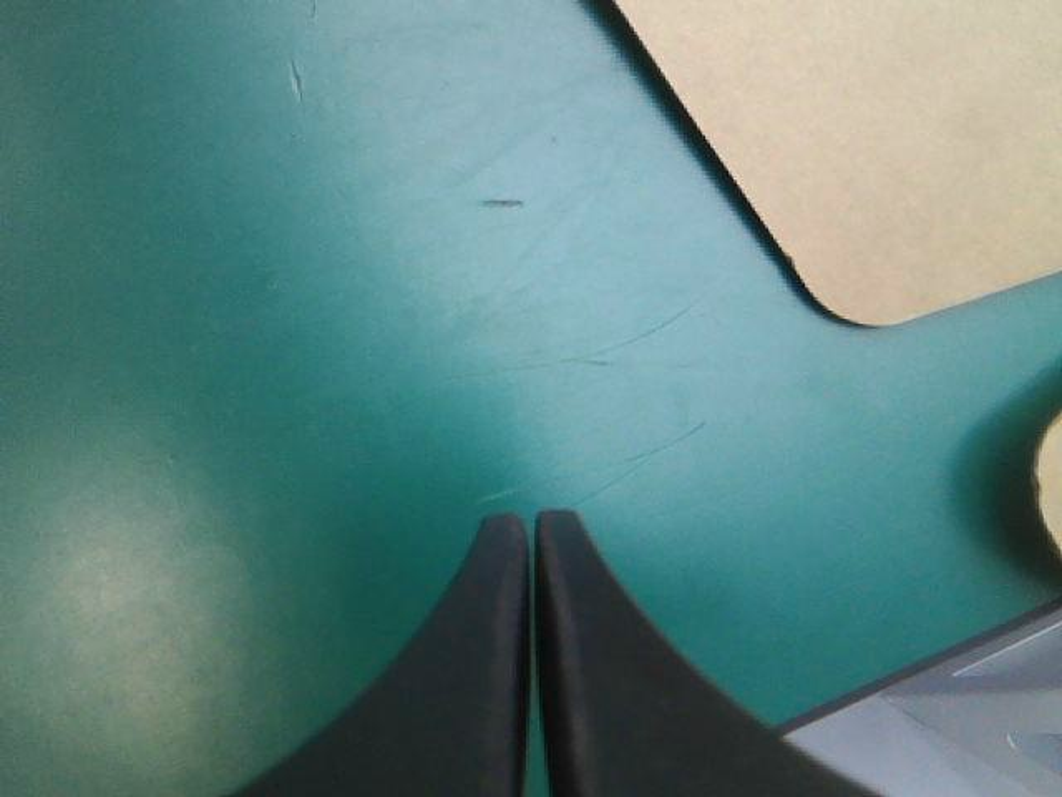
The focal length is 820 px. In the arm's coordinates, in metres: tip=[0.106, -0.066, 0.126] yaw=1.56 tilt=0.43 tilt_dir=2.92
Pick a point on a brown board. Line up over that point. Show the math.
Brown board: pixel (886, 132)
Going straight down, the gripper lands at: (506, 518)
Error right in the image: about 0.090 m
Error up in the image: about 0.085 m
Image right, in the arm's axes = (cos(yaw), sin(yaw)) = (cos(1.56), sin(1.56)) = (0.011, 1.000)
Image up, in the arm's axes = (-sin(yaw), cos(yaw)) = (-1.000, 0.011)
Move = error right * image right + error up * image up = 0.090 * (0.011, 1.000) + 0.085 * (-1.000, 0.011) = (-0.084, 0.091) m
Goal = tip + move = (0.106, -0.066) + (-0.084, 0.091) = (0.022, 0.025) m
Length of the move = sqrt((-0.084)^2 + 0.091^2) = 0.124 m
Lined up already (within 0.02 m)? 0.124 >= 0.02, so no
